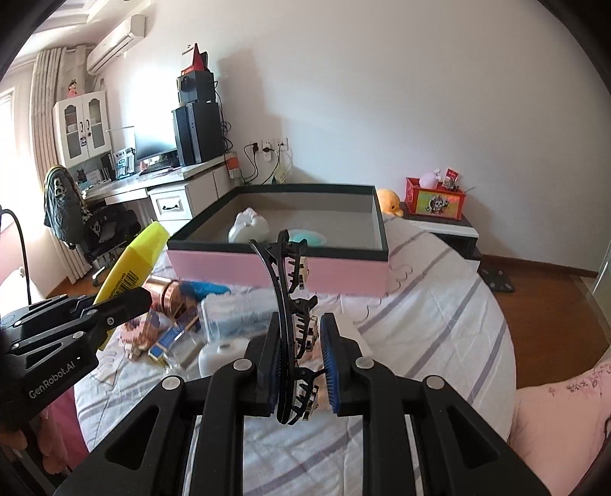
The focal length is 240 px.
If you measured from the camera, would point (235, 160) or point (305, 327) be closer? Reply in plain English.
Point (305, 327) is closer.
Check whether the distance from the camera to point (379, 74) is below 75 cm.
No.
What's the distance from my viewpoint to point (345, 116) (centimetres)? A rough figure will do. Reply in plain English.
The depth is 114 cm.
